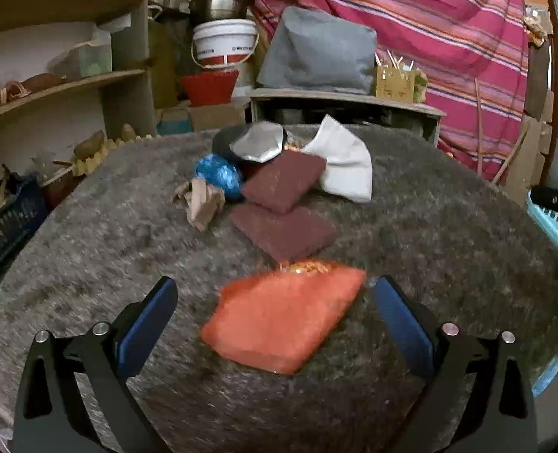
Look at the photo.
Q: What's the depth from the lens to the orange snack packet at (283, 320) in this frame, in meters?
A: 0.128
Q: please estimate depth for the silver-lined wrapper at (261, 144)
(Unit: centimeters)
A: 25.7
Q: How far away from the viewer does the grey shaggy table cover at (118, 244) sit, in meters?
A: 0.199
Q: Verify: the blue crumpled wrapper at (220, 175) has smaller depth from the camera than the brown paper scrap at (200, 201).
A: No.
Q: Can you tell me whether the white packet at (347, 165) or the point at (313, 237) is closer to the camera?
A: point at (313, 237)
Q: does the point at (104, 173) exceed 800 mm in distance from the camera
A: No.
